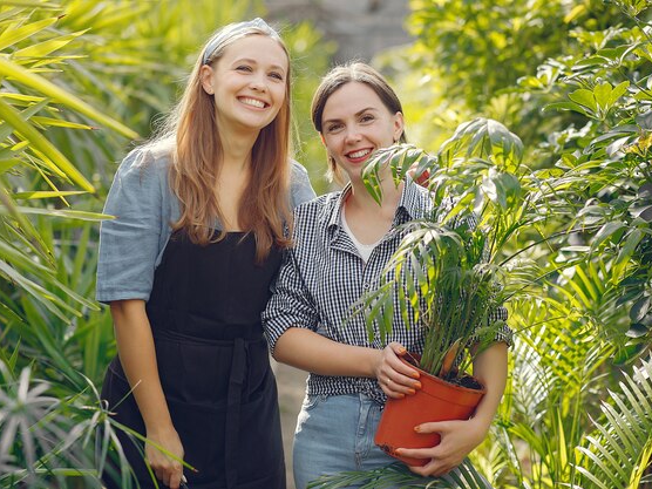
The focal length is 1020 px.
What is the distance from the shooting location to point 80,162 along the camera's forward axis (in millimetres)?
4454

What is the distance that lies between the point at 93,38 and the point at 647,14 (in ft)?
7.83

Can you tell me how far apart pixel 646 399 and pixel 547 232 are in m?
1.32

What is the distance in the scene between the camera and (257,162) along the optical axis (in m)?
3.07

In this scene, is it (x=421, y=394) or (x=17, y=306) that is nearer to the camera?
(x=421, y=394)

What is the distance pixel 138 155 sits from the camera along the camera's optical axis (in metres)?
2.89

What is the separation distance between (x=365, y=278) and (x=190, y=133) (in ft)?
2.25

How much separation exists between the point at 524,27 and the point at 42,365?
2.49m

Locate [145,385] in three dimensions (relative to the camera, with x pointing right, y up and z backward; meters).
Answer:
(-0.49, -0.38, -2.77)

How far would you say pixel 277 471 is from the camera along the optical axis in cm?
304

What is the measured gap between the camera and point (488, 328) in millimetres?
2493

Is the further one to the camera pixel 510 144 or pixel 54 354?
pixel 54 354

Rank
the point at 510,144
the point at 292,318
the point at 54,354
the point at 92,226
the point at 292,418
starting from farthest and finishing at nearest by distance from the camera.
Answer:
the point at 292,418 > the point at 92,226 > the point at 54,354 > the point at 292,318 > the point at 510,144

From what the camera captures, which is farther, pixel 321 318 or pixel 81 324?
pixel 81 324

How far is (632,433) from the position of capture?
292 centimetres

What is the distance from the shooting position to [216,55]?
9.86 ft

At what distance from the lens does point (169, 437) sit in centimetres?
279

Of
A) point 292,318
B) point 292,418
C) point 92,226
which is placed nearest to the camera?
point 292,318

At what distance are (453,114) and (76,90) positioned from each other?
183 centimetres

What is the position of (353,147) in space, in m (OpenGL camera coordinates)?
(0.08, 0.27, -2.85)

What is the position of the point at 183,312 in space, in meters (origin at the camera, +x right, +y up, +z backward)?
(-0.40, -0.19, -2.87)

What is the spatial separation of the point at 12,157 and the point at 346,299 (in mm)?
947

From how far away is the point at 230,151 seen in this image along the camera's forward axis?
299 centimetres
